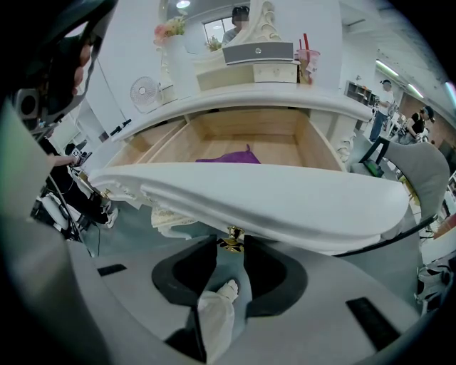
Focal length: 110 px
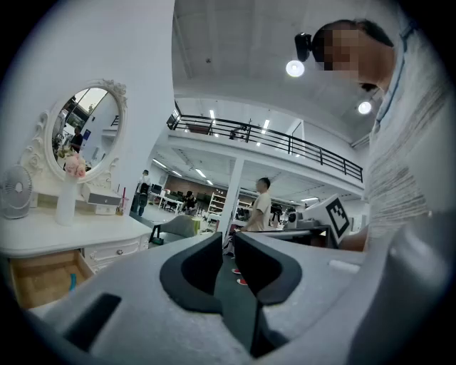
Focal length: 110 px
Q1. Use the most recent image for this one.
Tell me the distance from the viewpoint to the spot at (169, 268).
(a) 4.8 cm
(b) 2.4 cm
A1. (a)

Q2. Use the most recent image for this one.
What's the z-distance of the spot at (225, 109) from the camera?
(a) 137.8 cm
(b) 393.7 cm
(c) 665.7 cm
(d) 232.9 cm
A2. (b)

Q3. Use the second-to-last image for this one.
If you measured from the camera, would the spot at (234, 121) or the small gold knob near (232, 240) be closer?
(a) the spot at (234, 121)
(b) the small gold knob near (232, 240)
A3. (b)

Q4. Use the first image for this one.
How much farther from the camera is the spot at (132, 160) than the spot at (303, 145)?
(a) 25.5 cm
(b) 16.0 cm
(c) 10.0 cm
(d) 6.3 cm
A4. (b)

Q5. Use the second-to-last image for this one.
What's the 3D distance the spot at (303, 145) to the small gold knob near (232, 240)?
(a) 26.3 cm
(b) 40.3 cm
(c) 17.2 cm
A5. (a)

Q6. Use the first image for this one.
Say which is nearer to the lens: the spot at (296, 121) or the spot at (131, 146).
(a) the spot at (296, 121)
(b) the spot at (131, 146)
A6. (a)

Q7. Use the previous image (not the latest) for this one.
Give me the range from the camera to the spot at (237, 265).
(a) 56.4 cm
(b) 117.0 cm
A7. (a)

